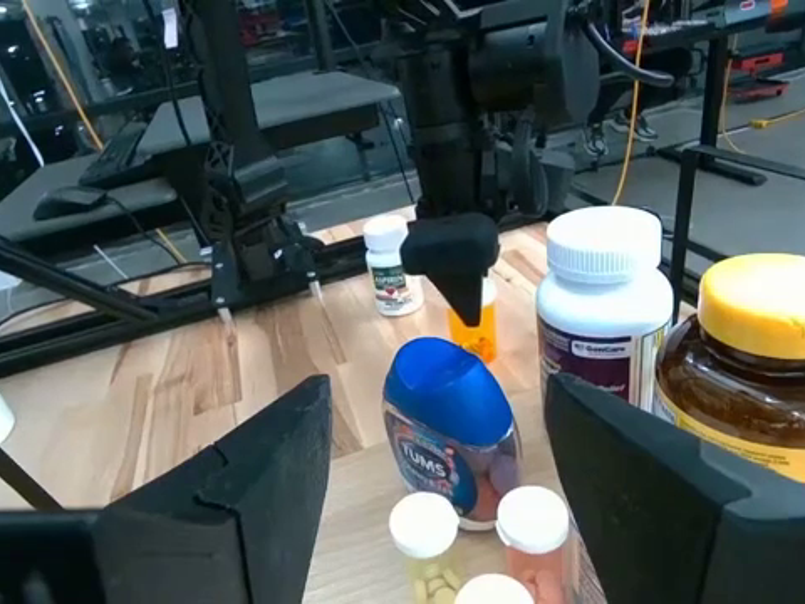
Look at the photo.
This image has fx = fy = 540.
Between the white bottle at [604, 299] and the blue-capped bottle at [450, 426], my fingertips are closest to the blue-capped bottle.
The approach-axis offset between the TCP and the yellow cap at [782, 302] is 0.06m.
To be in line with the white cap at [604, 240], the fingertips should slide 0.08m to the right.
Taken left-right from the claw, the yellow cap at [782, 302] is located 0.11m to the right.
For the fingertips to be even with the white cap at [604, 240], the arm must advance 0.14m.
